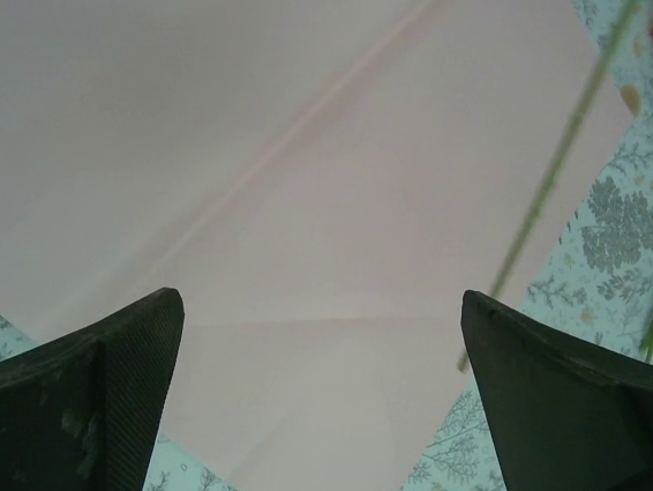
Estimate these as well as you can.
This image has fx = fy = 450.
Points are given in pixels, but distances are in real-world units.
Say how far pixel column 8, row 447 is from pixel column 376, row 248. 12.1 inches
Tell me how far into the scene pixel column 376, row 248 sits, measured from the camera. 14.2 inches
How far away from the viewer does pixel column 147, row 192 sit? 11.2 inches
I'd like the distance from the camera to pixel column 488, row 225. 16.5 inches
Work out which of pixel column 636, row 236 and pixel column 8, row 447 is closer to the camera. pixel column 8, row 447
